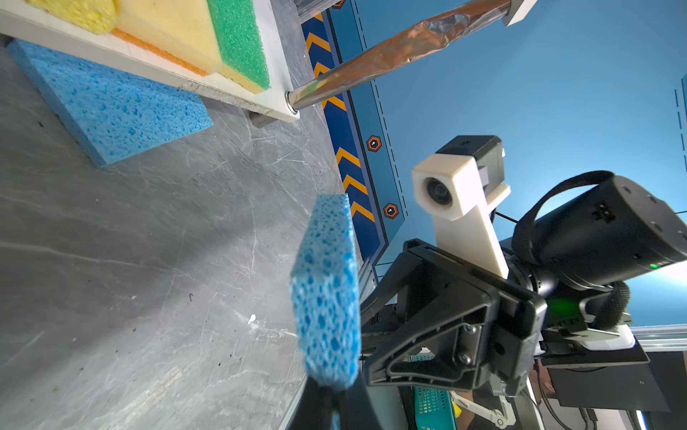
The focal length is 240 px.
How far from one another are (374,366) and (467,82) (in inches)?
27.93

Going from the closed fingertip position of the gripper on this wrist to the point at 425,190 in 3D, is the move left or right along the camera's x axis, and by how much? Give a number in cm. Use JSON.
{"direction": "right", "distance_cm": 5.9}

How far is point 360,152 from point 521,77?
42.8 centimetres

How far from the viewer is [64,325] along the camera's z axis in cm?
14.5

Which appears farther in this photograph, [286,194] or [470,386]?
[286,194]

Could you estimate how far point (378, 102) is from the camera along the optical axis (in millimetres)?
698

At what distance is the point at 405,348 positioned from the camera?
13.6 cm

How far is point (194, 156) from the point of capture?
25.2 cm

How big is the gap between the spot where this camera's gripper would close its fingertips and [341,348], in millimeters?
39

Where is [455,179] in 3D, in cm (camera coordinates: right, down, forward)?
(6.6, -1.6, 13.1)

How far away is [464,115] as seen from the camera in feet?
2.098

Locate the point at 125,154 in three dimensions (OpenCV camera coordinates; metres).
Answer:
(-0.157, -0.040, 0.180)

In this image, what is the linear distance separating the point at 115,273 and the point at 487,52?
2.634 feet

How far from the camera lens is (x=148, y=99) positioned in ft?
0.675

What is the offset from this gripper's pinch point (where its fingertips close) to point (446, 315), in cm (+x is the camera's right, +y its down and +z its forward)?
(6.5, 0.5, 4.4)

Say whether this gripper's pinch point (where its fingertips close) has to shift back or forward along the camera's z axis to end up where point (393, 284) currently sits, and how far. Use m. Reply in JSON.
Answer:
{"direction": "forward", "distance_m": 0.075}

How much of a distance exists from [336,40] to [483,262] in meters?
0.744

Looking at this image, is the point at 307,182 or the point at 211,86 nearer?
the point at 211,86

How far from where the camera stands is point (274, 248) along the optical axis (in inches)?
13.61

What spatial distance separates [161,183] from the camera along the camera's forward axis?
0.704ft

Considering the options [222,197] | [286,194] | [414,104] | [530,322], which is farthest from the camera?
[414,104]

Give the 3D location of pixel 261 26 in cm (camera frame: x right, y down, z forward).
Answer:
(-9.4, -22.3, 31.2)

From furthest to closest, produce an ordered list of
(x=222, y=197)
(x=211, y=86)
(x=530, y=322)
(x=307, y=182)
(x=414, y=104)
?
1. (x=414, y=104)
2. (x=307, y=182)
3. (x=222, y=197)
4. (x=211, y=86)
5. (x=530, y=322)

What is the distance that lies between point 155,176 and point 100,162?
0.137ft

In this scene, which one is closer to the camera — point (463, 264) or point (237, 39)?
point (463, 264)

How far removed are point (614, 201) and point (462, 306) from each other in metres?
0.116

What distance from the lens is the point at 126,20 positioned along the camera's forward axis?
0.134 metres
